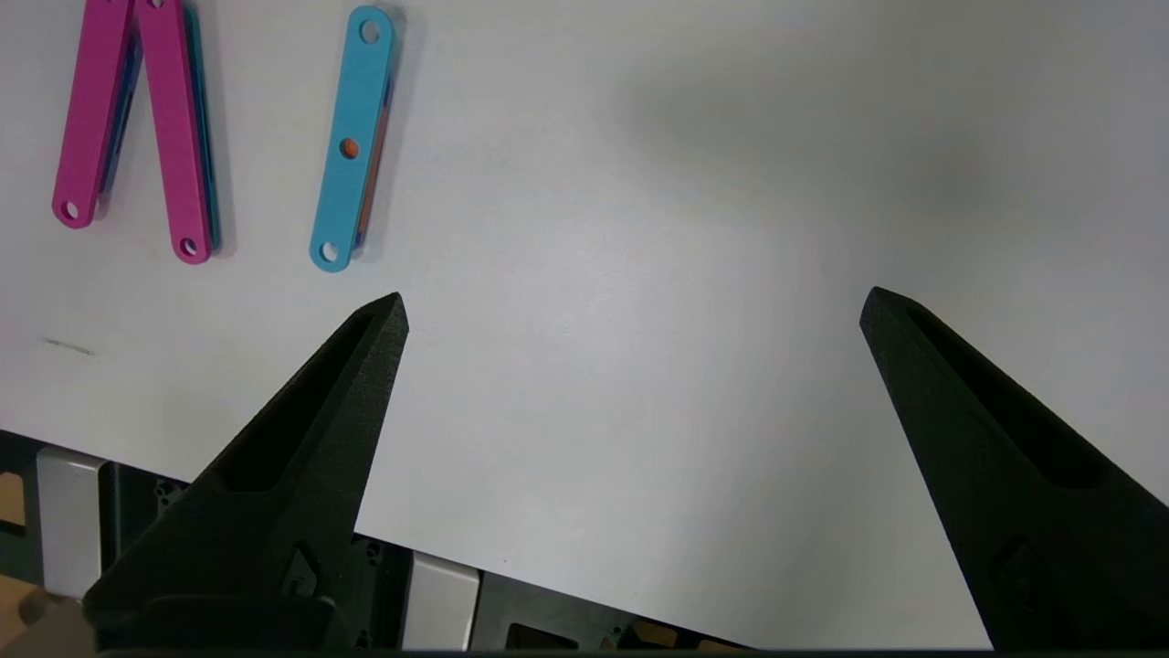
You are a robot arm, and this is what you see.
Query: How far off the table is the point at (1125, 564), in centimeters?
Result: Its height is 20.7 cm.
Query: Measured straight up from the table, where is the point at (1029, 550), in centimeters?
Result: Its height is 19.8 cm.
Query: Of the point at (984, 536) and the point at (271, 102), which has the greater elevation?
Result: It's the point at (984, 536).
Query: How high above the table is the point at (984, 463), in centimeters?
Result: It's 18.6 cm up.
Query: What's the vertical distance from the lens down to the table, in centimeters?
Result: It's 27.2 cm up.
